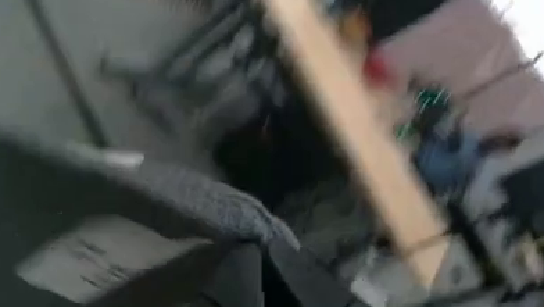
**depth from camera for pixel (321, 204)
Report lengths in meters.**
2.61

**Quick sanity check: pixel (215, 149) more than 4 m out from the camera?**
no

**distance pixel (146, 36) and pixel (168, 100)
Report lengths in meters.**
0.46

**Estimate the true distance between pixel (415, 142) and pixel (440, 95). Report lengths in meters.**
0.33

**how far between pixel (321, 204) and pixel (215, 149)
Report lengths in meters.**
0.68

